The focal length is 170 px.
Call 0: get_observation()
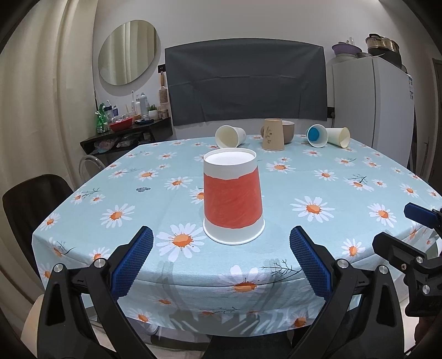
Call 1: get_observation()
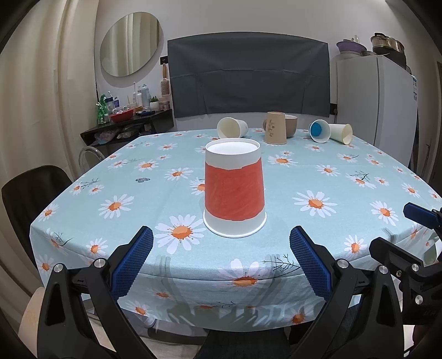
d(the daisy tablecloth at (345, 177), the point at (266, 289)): 265 mm.
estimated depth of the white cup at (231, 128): 462 mm.
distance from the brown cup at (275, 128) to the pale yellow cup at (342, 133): 252 mm.
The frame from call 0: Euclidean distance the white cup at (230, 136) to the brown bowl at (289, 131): 190 mm.
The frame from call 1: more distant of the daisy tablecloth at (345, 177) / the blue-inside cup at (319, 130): The blue-inside cup.
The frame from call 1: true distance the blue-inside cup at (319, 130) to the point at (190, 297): 610 mm.
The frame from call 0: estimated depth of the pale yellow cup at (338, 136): 457 mm.
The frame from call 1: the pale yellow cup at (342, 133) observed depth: 443 mm.
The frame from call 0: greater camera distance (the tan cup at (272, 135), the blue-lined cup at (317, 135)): The blue-lined cup.
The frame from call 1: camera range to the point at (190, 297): 155 mm.
